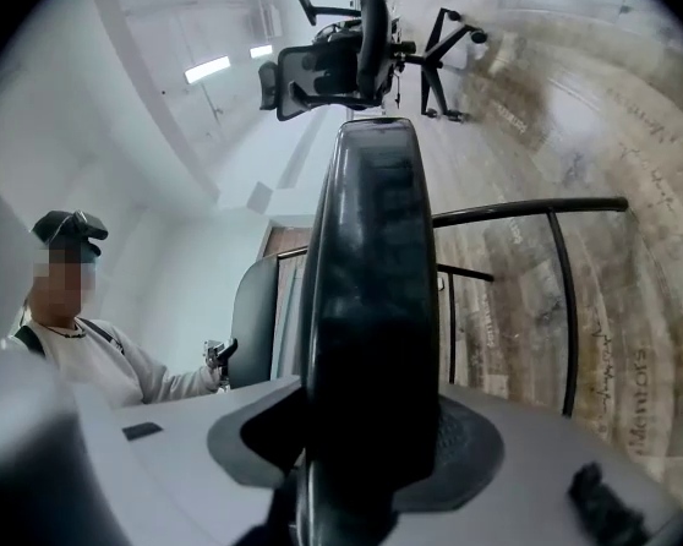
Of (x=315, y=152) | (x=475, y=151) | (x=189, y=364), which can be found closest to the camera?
(x=475, y=151)

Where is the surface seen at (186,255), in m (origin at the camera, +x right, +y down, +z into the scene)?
(-1.897, -0.242, 1.915)

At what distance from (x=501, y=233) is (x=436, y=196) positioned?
638mm

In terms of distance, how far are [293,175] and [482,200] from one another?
104.46 inches

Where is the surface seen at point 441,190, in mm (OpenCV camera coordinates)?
(550, -470, 916)

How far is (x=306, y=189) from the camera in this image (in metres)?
2.084

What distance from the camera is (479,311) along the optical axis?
0.535m

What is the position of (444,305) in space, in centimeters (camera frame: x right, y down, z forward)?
(49.9, 15.3, 80.9)

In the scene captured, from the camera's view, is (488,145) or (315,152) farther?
(315,152)

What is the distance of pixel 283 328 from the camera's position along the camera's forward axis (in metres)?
0.774

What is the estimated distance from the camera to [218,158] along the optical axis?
2747 mm

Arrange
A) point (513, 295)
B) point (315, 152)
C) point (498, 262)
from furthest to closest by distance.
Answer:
point (315, 152)
point (498, 262)
point (513, 295)

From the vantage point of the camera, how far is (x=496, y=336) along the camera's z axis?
42.9 cm

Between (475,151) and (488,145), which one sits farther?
(475,151)

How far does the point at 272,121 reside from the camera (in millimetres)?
3448

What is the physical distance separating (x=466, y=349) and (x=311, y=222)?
184.5cm

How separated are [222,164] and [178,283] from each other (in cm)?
223.0

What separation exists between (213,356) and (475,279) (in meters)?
0.921

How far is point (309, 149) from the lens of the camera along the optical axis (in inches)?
114.24

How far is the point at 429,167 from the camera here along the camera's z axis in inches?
43.49

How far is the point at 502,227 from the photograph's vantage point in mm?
444

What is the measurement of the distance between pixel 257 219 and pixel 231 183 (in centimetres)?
110.2

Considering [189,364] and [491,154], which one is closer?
[491,154]
